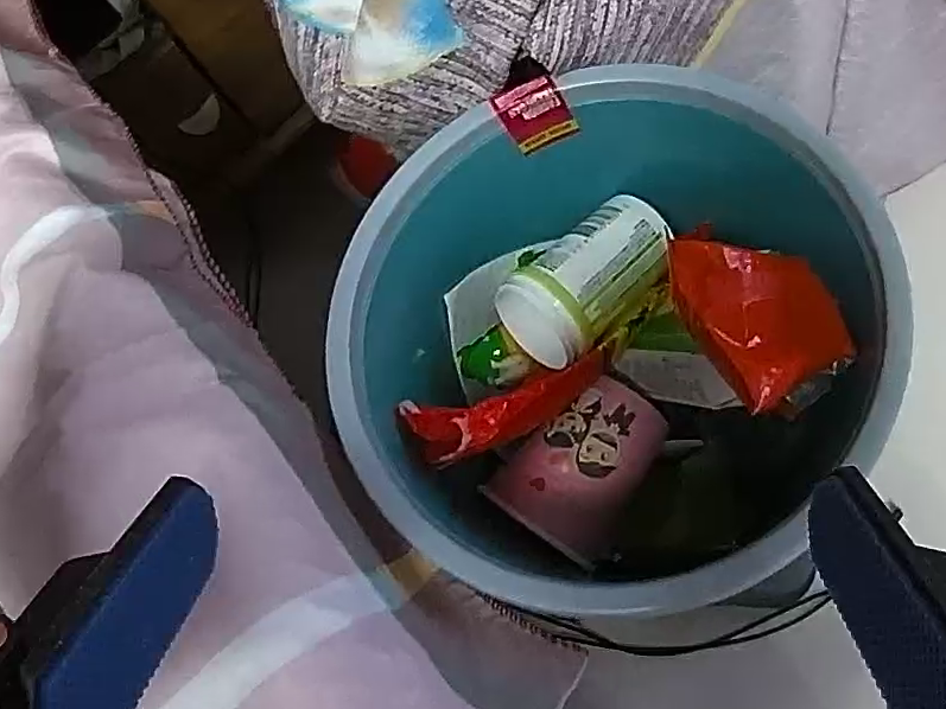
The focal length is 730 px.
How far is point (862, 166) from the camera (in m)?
0.515
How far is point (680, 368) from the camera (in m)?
0.325
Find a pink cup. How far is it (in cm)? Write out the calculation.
Position in the image: (566, 485)
Endpoints: (535, 534), (639, 396)
Size in the image = sqrt((639 - 535)^2 + (534 - 396)^2) = 173 px
Real size: about 8.5 cm
Depth = focal length * real size / size in the image = 730 * 8.5 / 173 = 35.9 cm
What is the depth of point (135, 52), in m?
0.595
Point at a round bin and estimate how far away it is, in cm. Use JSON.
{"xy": [704, 147], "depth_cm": 33.5}
